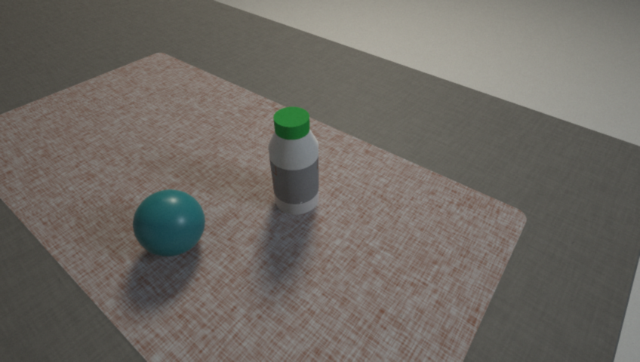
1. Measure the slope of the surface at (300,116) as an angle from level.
approx. 0 degrees
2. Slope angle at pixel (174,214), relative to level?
approx. 37 degrees
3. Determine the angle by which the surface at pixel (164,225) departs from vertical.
approx. 43 degrees
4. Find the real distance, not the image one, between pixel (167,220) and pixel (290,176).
approx. 0.105 meters
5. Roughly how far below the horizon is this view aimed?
approx. 44 degrees
